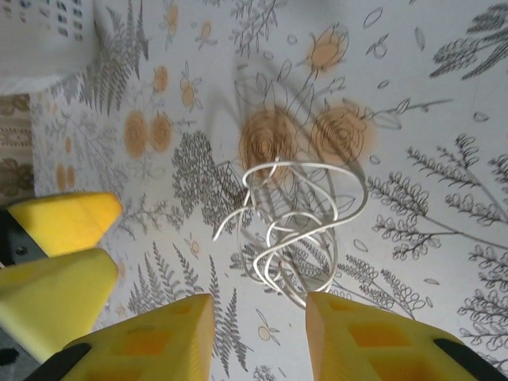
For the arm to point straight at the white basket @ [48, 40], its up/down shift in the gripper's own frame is 8 centimetres up.
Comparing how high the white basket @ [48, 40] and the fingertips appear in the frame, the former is higher.
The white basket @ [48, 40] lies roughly 29 centimetres from the fingertips.
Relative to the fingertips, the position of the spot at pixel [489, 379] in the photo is lower.
